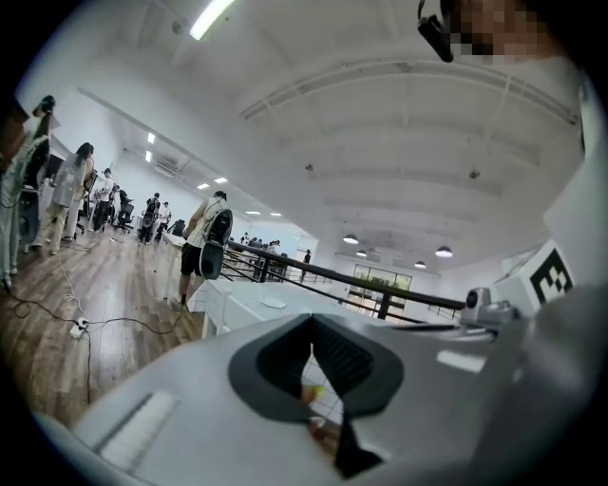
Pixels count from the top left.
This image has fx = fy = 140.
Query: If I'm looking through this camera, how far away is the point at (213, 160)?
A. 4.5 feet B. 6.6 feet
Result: B
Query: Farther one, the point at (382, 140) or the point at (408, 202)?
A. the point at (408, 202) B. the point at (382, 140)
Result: A
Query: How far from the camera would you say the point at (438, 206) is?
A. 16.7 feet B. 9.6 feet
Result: B
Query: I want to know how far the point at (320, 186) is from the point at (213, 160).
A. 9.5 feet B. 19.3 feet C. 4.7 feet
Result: A
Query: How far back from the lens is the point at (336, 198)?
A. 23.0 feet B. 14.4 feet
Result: B
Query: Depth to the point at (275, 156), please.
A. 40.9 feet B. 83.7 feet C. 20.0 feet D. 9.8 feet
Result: D
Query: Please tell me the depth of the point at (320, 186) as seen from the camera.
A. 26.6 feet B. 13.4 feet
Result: B
